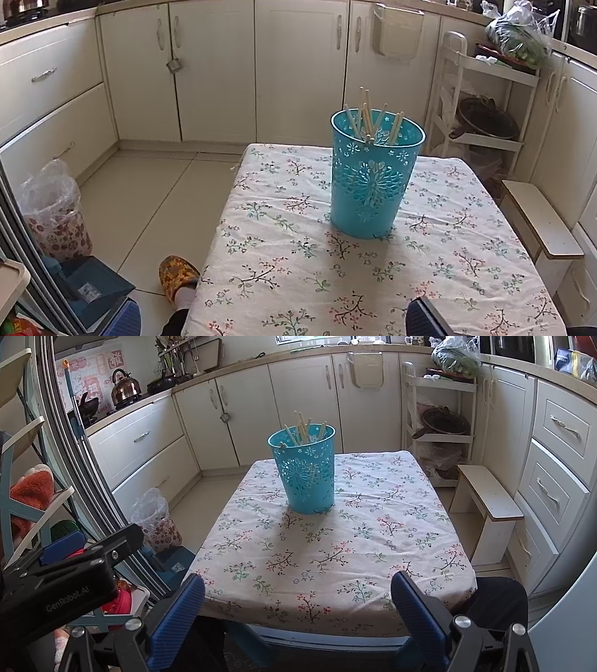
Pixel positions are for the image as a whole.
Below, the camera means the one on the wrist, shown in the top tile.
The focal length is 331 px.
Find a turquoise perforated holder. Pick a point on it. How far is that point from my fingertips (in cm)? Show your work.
Where the fingertips would meet: at (271, 293), depth ≈ 13.1 cm
Turquoise perforated holder: at (373, 181), depth ≈ 40.6 cm
Ahead = object depth - fingertip depth = 40.6 - 13.1 = 27.5 cm
Right of the fingertips ≈ 13.0 cm
Down from the fingertips ≈ -6.8 cm
Straight-line distance = √(ahead² + right² + down²) = √(27.5² + 13.0² + (-6.8)²) = 31.2 cm
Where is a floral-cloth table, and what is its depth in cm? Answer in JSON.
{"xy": [301, 288], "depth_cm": 39.7}
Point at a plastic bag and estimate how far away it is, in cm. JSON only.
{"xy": [57, 207], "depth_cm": 83.0}
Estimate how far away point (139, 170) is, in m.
1.459
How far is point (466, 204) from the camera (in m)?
0.539
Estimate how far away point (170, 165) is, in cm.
150.1
